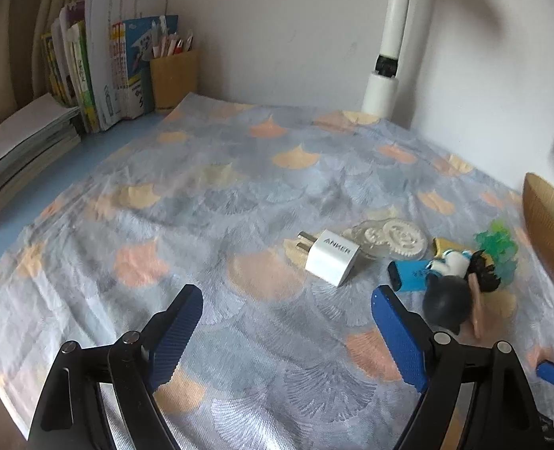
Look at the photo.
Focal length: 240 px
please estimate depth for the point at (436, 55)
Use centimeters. around 26.5 cm
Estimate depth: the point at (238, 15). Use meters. around 0.329 m
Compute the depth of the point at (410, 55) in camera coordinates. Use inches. around 11.3 in
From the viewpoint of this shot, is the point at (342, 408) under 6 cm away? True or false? false
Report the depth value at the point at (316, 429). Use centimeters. around 9.7 cm
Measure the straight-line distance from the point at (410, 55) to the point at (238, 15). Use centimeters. around 31.9 cm
